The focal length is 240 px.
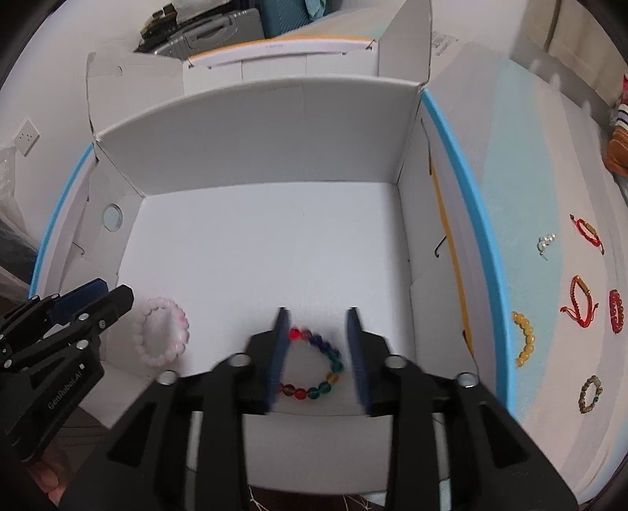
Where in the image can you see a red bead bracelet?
[616,317]

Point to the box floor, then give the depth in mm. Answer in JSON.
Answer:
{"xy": [255, 236], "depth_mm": 221}

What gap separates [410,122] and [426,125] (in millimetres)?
34

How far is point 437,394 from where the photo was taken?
0.06m

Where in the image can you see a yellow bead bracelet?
(524, 338)

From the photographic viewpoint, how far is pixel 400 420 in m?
0.05

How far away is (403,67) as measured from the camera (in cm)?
17.4

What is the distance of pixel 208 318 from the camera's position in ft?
0.63

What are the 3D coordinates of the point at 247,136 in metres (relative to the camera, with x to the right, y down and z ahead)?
(-0.065, -0.106, 0.189)

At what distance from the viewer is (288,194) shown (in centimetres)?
23.8

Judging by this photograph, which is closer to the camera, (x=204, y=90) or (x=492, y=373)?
(x=492, y=373)

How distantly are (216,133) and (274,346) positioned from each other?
188mm

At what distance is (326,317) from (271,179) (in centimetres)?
15.0

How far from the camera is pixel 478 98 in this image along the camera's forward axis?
35.8cm

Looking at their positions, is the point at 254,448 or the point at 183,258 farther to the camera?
the point at 183,258

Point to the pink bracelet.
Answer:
(165, 334)

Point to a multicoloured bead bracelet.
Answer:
(334, 366)

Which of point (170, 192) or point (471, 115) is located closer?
point (170, 192)

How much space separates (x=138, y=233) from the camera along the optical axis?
0.23 metres

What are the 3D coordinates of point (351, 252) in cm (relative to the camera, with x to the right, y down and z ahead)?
(2.7, -0.3, 20.9)

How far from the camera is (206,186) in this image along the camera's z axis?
0.25 metres

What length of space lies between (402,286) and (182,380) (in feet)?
0.57
